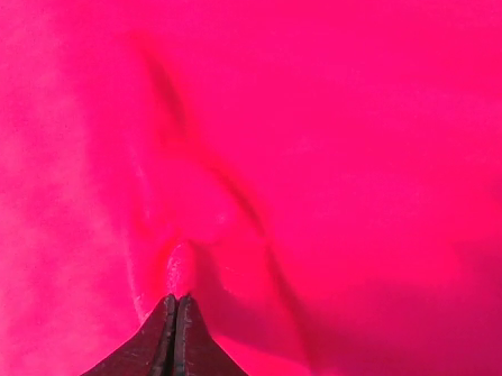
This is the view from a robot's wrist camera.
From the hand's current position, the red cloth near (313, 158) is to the right.
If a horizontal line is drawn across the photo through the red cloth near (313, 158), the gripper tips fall below it.
